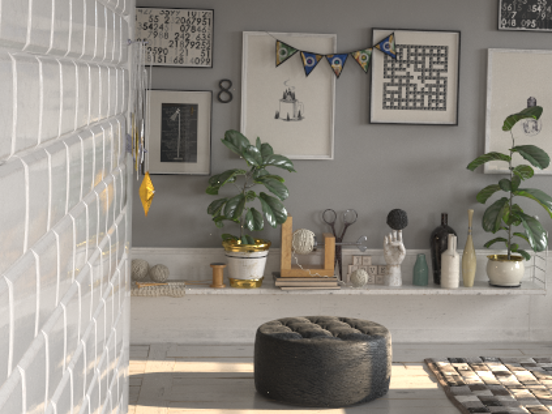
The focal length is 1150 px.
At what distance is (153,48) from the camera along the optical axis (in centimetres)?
714

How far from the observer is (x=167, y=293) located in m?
7.02

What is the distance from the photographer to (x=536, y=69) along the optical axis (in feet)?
23.9

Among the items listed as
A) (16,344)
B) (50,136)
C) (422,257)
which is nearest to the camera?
(16,344)

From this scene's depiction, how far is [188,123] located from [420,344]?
2025 millimetres

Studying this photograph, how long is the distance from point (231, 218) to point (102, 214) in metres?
4.79

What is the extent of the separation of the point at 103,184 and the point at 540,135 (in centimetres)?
537

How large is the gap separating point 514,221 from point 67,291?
5.60 metres

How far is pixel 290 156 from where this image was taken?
7258mm

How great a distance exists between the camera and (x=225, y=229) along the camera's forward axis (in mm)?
7312

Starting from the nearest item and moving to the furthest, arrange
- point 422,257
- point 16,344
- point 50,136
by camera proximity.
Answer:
point 16,344 → point 50,136 → point 422,257

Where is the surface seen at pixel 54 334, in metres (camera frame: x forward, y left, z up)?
(1.64, 0.30, -0.18)

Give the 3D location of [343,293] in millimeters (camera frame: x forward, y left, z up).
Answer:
(7089, -418, -524)

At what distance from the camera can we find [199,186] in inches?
286

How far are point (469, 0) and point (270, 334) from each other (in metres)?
2.62

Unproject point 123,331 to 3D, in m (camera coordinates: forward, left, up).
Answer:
(3.01, 0.38, -0.31)

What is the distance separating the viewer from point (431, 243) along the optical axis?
7262 mm

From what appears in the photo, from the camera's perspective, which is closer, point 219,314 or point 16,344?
point 16,344

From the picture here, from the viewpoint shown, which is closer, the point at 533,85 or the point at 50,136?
the point at 50,136

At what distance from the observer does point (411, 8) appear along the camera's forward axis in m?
7.22

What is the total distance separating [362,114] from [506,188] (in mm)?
1032

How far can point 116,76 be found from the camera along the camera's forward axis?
2.59m
